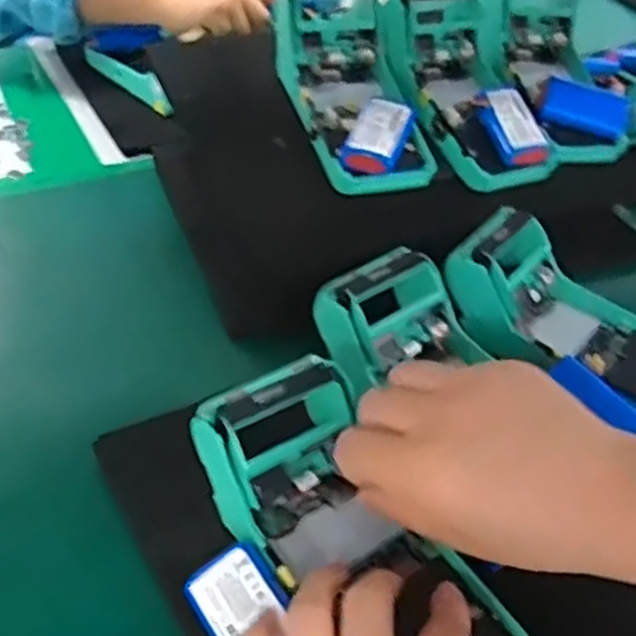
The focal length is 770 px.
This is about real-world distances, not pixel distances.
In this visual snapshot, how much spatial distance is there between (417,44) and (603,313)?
0.251 metres

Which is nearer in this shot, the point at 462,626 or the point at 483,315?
the point at 462,626

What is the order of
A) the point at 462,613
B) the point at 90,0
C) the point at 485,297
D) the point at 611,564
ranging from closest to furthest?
1. the point at 611,564
2. the point at 462,613
3. the point at 485,297
4. the point at 90,0

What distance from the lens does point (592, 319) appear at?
508 mm

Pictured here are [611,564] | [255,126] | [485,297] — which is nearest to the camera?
[611,564]

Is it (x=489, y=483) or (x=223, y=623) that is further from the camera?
(x=223, y=623)

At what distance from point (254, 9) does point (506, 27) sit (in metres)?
0.251

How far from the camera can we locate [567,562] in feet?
0.964

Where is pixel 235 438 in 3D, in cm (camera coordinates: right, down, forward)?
(-3.7, 5.4, 34.4)

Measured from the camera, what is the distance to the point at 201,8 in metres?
0.722

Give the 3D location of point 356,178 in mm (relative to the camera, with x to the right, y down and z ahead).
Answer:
(26, -94, 520)

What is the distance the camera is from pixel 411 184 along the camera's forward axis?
0.534 meters

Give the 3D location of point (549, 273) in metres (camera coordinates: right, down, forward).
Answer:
(0.152, -0.029, 0.506)

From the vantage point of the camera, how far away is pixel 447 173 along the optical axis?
575 millimetres

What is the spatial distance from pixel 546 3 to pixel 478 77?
8.9 centimetres

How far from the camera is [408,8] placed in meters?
0.577

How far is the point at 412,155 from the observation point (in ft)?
1.830

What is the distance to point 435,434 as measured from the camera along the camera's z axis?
29.3cm

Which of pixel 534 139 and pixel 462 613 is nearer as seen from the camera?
pixel 462 613

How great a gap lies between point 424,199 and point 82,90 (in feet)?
1.312

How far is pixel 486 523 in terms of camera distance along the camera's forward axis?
0.974 ft

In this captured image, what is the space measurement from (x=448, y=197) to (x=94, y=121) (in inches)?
13.99

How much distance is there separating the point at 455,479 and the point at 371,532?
0.092m
